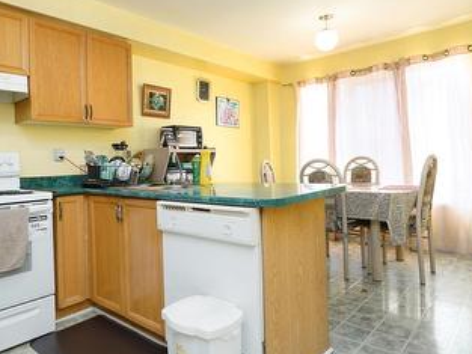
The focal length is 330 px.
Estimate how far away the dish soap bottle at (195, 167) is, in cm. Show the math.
Endpoints: (196, 153), (196, 185)
True size ≈ 26.9 cm
Size in pixels = 185 - 153 = 32 px
Depth = focal length × true size / size in pixels = 330 × 26.9 / 32 = 277.4 cm
